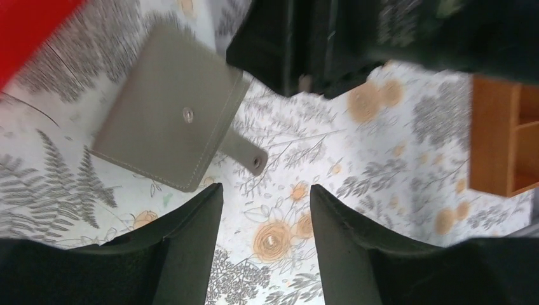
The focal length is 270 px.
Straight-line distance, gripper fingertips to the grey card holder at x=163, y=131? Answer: 3.6 inches
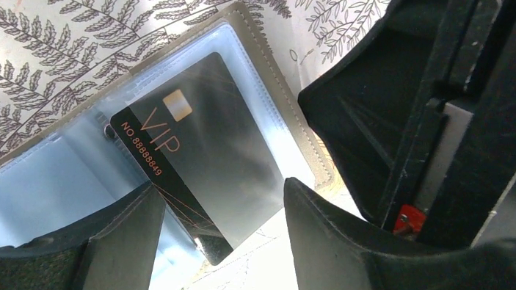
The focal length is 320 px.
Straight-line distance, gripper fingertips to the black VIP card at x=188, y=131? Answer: 1.3 inches
